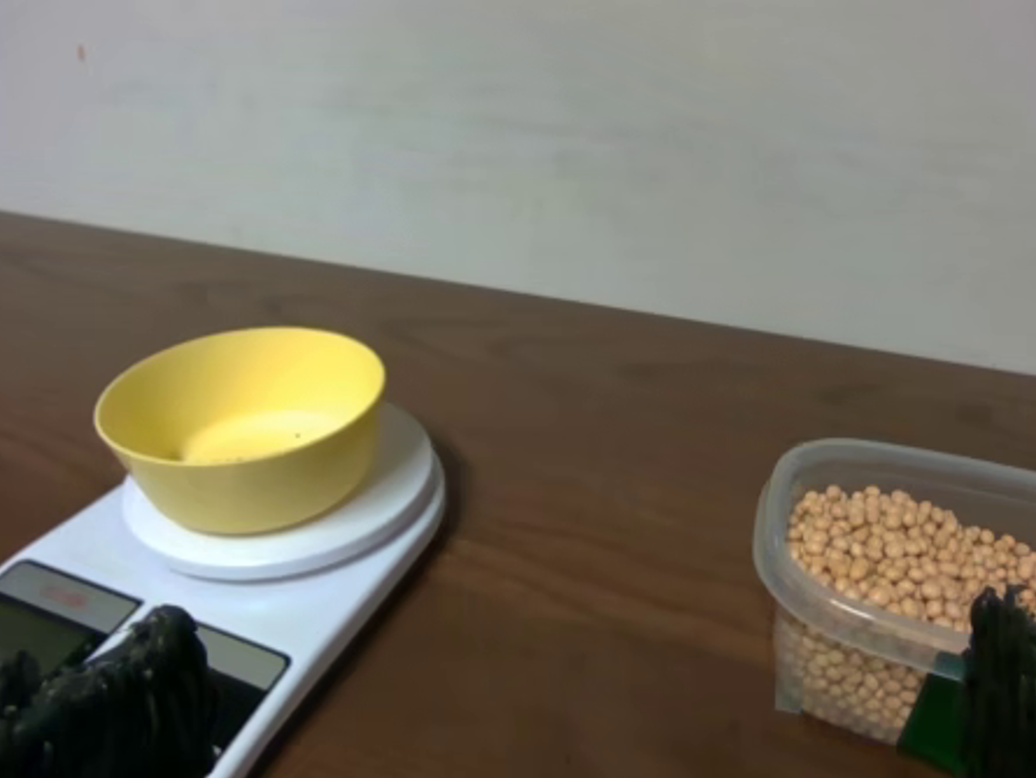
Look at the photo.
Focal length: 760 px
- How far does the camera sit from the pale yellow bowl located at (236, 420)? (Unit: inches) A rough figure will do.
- 15 inches
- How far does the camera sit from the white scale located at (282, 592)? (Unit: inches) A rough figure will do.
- 12 inches
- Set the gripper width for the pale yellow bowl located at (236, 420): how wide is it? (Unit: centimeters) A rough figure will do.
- 11 centimeters
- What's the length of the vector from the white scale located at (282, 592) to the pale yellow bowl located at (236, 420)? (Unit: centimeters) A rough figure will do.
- 11 centimeters
